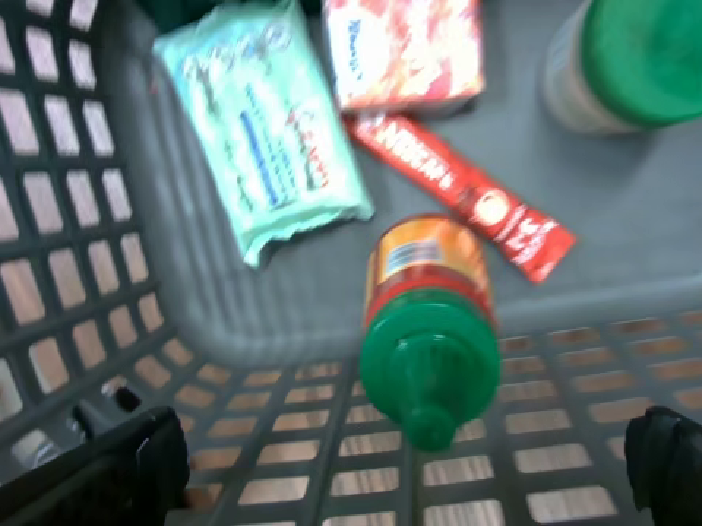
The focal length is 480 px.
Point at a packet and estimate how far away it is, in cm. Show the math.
Position in the image: (242, 65)
Edge pixels: (205, 150), (329, 97)
Size in the image = sqrt((329 - 205)^2 + (150 - 97)^2) = 135 px
True size: about 6.9 cm
Depth = focal length * true size / size in the image = 480 * 6.9 / 135 = 24.5 cm
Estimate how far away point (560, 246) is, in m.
0.26
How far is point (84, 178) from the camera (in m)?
0.23
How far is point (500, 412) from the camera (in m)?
0.21
